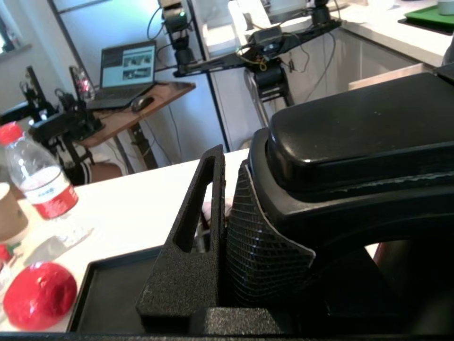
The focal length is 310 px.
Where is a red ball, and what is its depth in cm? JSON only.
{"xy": [42, 290], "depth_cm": 36.4}
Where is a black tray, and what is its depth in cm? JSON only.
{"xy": [105, 314], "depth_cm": 38.4}
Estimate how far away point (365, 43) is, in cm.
119.0
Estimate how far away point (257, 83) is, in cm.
136.7
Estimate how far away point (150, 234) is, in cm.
49.0
